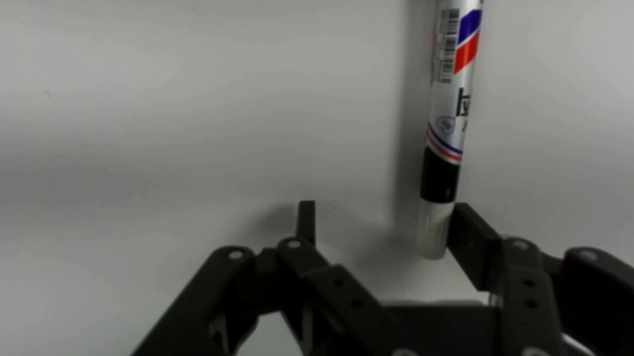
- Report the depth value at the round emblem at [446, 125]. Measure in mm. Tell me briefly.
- Somewhere near 140 millimetres.
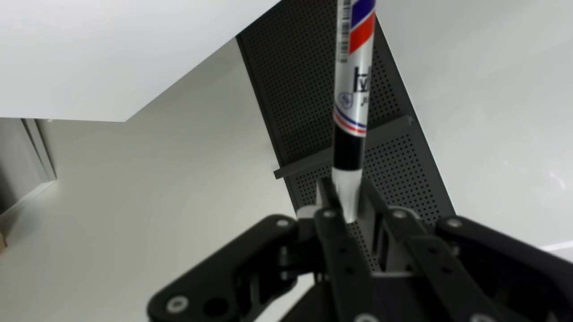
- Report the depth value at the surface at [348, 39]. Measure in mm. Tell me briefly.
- Somewhere near 135 millimetres.
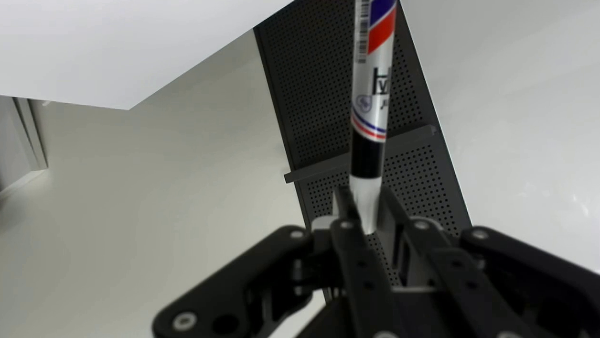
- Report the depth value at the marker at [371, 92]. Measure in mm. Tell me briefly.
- Somewhere near 142 millimetres.
